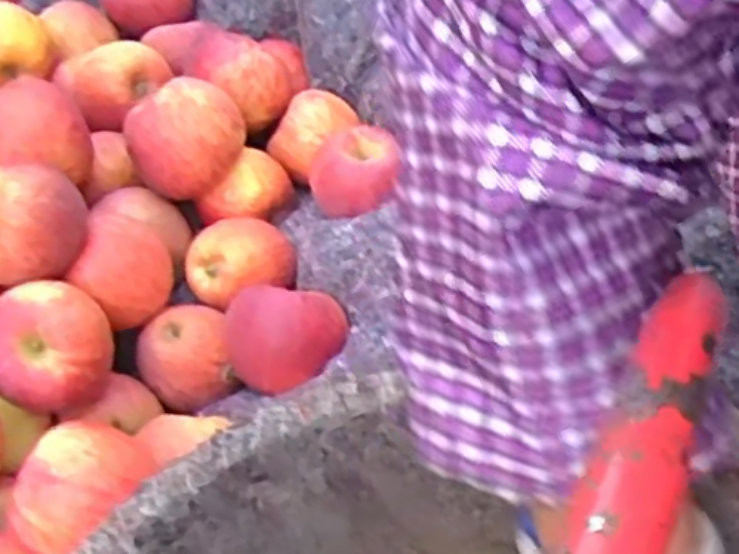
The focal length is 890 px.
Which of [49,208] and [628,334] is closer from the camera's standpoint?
[628,334]

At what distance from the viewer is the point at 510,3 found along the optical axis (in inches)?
9.36

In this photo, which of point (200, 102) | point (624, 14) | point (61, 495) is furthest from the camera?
point (200, 102)

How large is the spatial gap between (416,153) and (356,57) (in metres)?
0.424

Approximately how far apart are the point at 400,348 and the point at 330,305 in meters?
0.230

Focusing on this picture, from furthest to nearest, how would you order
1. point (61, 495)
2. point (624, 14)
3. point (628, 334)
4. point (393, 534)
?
1. point (393, 534)
2. point (61, 495)
3. point (628, 334)
4. point (624, 14)

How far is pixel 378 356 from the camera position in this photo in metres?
0.489

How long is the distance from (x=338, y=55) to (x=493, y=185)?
466 millimetres

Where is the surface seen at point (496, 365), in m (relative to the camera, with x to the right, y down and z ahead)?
(0.038, 0.026, 0.266)

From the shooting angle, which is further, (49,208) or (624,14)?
(49,208)

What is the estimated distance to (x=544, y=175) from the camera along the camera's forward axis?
0.791 ft

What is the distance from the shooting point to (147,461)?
44.6cm

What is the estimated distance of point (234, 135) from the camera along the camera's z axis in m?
0.605

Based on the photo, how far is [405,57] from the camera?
27.1 centimetres

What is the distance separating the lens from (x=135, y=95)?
0.645m

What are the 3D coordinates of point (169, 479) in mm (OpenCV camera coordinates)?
(-85, 86, 378)

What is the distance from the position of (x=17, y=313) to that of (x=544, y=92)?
0.339m

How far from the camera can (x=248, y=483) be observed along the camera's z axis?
1.317 feet

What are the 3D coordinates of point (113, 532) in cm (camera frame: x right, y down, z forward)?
(-10.5, 10.5, 36.8)

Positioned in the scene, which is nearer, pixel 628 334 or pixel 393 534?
pixel 628 334

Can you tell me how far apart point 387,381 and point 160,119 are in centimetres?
27.6

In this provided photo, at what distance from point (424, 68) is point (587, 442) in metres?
0.122

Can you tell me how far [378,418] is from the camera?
15.75 inches
